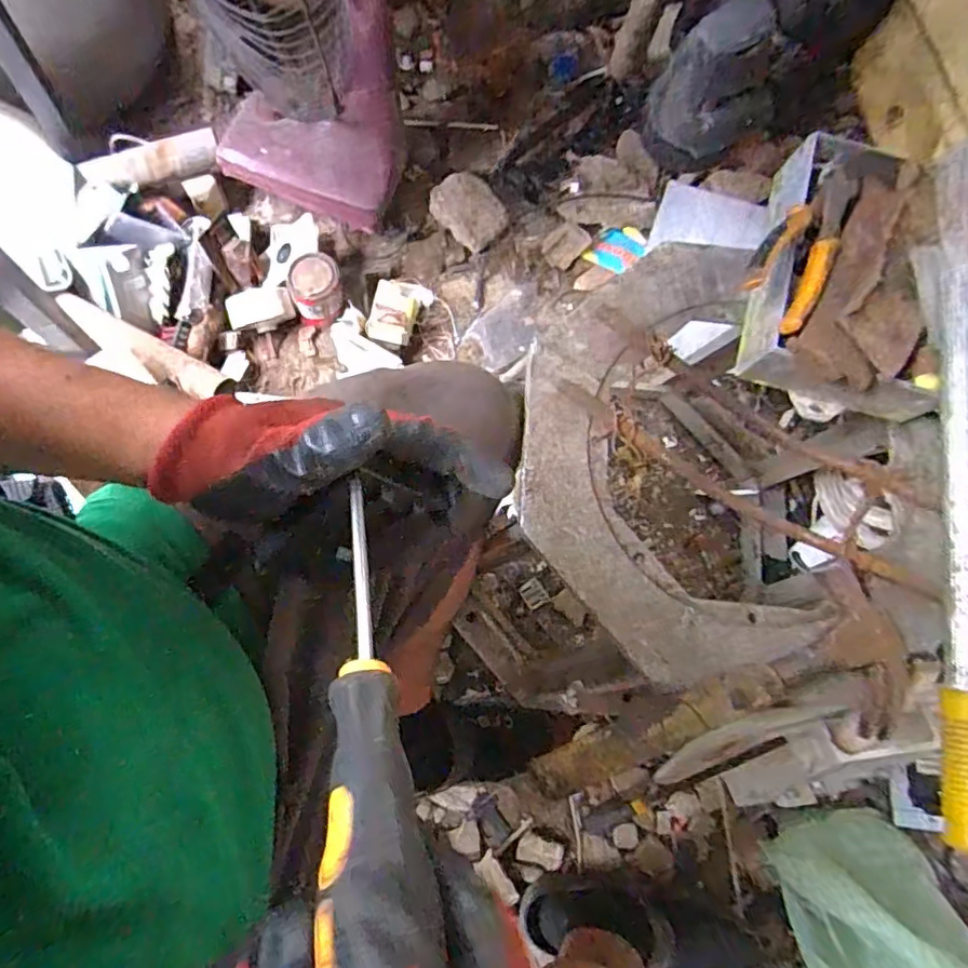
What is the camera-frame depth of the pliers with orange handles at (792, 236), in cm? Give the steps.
Edges: (844, 178), (780, 338)
Physical size across the line of sight ≈ 14.0 cm
Size in pixels = √((844 - 780)² + (338 - 178)²) = 172 px
Focal length ≈ 610 px
Distance from the camera = focal length · physical size / size in pixels = 610 · 14.0 / 172 = 49.7 cm
